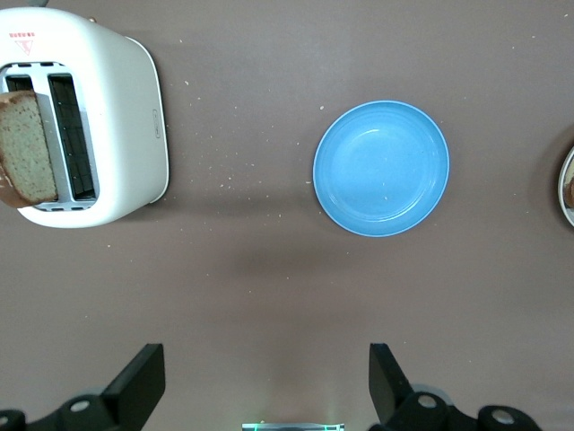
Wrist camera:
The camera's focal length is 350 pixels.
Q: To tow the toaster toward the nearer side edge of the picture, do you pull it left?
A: yes
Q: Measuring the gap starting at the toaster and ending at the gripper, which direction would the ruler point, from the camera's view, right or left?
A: right
